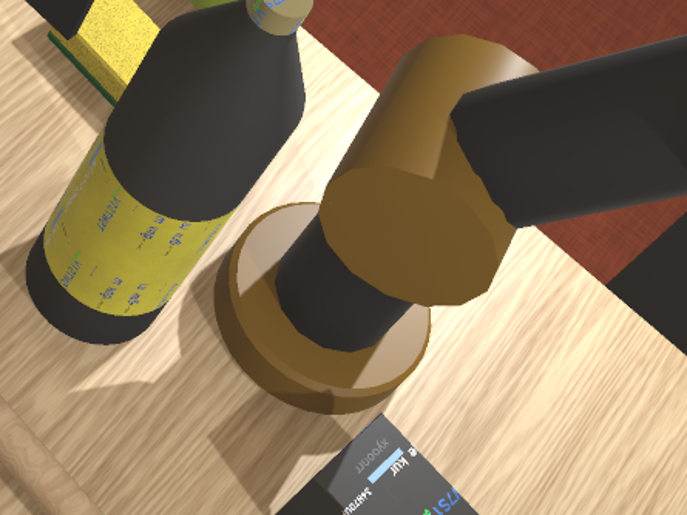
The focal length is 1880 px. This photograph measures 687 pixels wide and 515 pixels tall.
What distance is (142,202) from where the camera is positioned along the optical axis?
40.92 inches

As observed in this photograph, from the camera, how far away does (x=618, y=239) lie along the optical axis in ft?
8.370

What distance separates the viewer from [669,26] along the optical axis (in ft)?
9.212

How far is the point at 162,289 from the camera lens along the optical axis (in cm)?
112.1

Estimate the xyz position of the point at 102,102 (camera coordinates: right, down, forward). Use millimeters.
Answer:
(-159, -102, 1259)

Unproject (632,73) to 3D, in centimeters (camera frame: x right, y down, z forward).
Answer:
(15.0, -9.6, 97.1)

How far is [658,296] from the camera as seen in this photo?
2376 millimetres

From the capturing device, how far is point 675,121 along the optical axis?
94.9 centimetres

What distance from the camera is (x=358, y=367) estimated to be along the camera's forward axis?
1.197 m

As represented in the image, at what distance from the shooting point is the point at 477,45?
1.088m

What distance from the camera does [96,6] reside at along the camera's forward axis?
1262 millimetres
